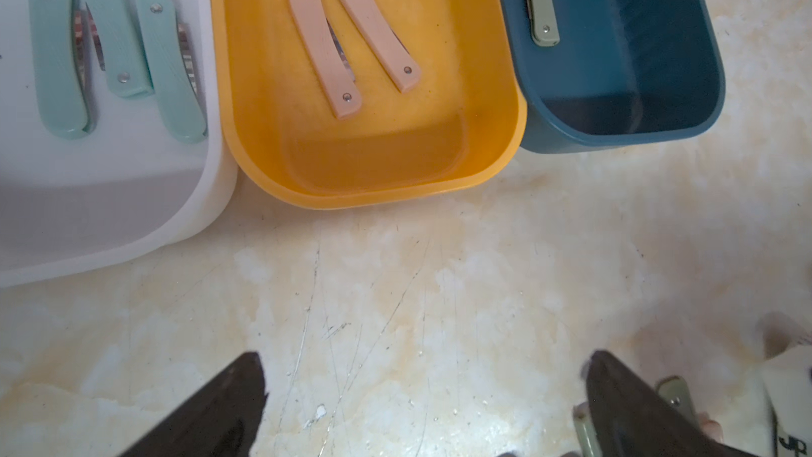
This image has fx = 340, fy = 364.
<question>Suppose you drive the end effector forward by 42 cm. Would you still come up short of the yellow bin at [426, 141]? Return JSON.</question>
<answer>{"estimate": false}</answer>
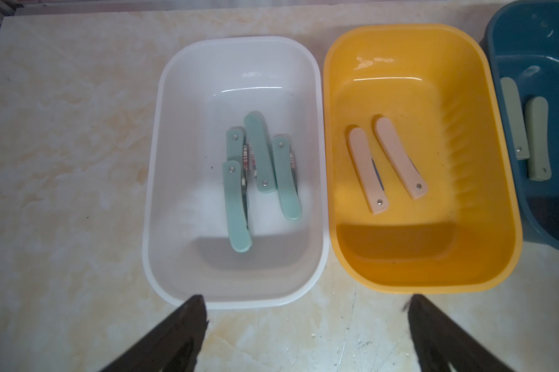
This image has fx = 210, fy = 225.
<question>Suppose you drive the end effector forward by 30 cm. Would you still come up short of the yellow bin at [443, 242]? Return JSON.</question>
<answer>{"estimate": false}</answer>
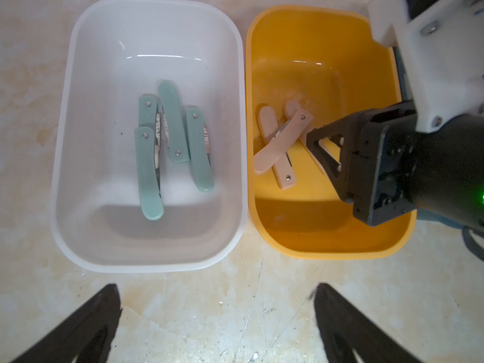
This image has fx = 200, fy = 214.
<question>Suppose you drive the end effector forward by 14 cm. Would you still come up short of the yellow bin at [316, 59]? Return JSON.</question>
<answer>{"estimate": true}</answer>
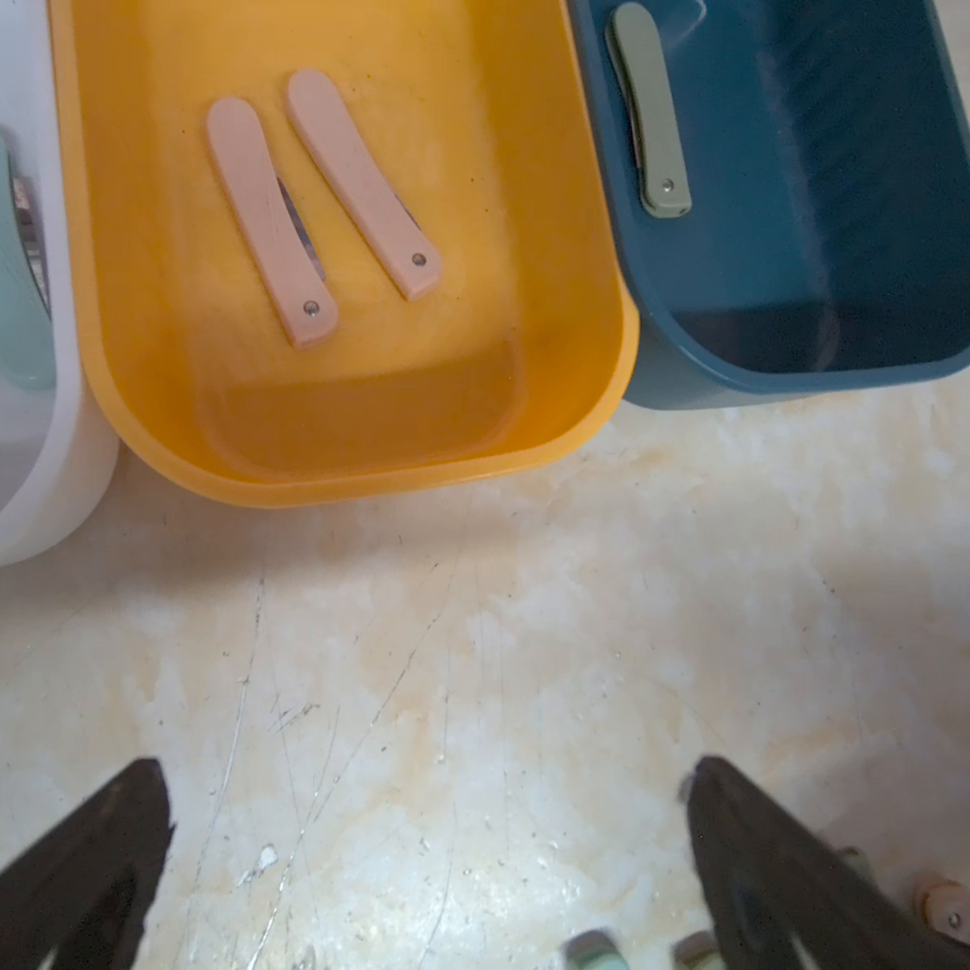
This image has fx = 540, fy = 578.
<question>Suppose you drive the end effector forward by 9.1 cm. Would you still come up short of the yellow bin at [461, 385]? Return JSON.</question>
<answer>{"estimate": true}</answer>
